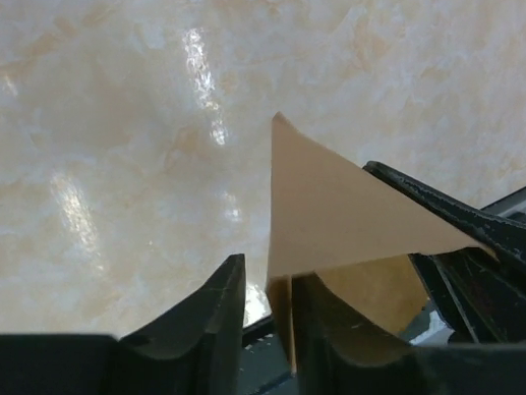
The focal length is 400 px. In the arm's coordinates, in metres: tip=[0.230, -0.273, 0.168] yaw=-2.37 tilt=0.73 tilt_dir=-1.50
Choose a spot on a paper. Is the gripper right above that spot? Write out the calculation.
Paper: pixel (345, 227)
Where the gripper would land: (157, 182)
Gap right in the image ≈ 0.014 m
Gap up in the image ≈ 0.023 m, after correcting for the viewing angle (in raw pixels, the point is below the landing spot)
Image right, in the arm's axes = (cos(yaw), sin(yaw)) = (cos(-2.37), sin(-2.37)) = (-0.717, -0.697)
Image up, in the arm's axes = (-sin(yaw), cos(yaw)) = (0.697, -0.717)
Move = gap right × image right + gap up × image up = 0.014 × (-0.717, -0.697) + 0.023 × (0.697, -0.717) = (0.006, -0.026) m
Target = tip + move = (0.230, -0.273) + (0.006, -0.026) = (0.236, -0.299) m
Length of the move = √(0.006² + (-0.026)²) = 0.027 m
Lined up (within 0.02 m)? 0.027 ≥ 0.02, so no
